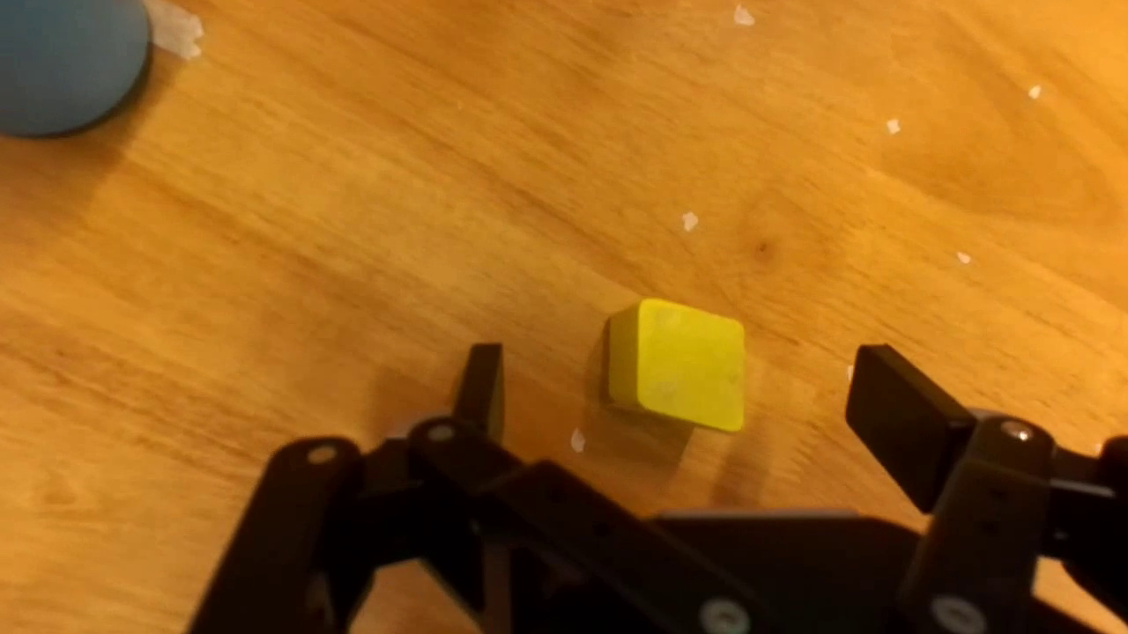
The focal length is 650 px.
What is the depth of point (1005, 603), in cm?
7.0
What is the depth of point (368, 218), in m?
0.193
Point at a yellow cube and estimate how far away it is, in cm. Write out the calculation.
Location: (675, 364)
Edges: (609, 345), (744, 377)
Span in pixels = sqrt((744 - 609)**2 + (377 - 345)**2) = 139 px
Real span ~ 4.0 cm
Depth = focal length * real span / span in pixels = 650 * 4.0 / 139 = 18.7 cm
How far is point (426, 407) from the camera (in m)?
0.188
